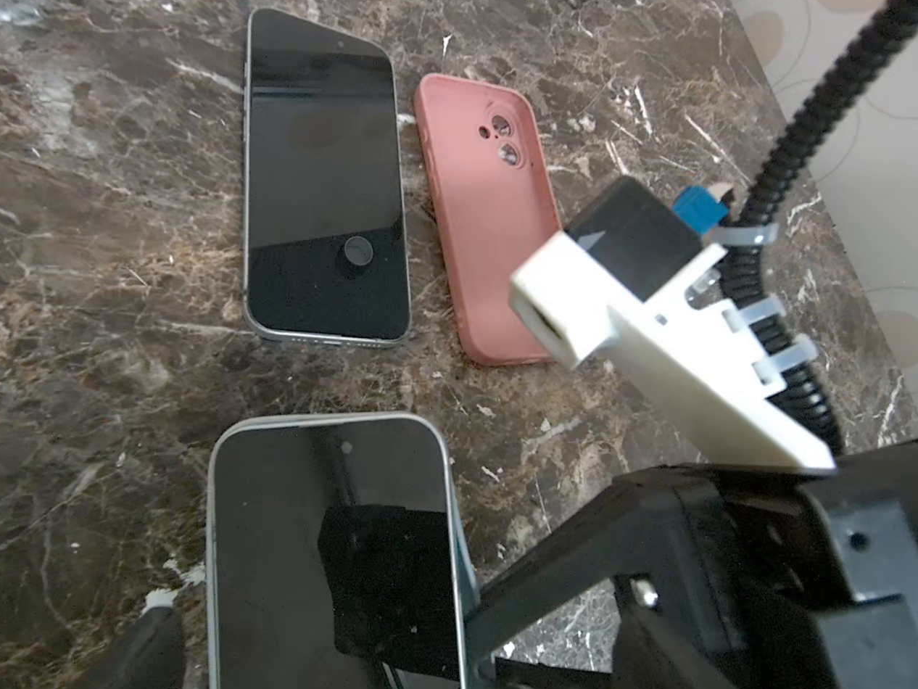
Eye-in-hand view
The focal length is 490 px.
* **the empty pink case near (x=489, y=221) forward offset from the jaw tips along the gripper's axis (millimeters):** 200
* **depth reading for the bare black phone near (x=323, y=183) (millimeters):** 214
* **shift to point the gripper at the empty pink case near (x=489, y=221) (millimeters):** right: 53, up: 34
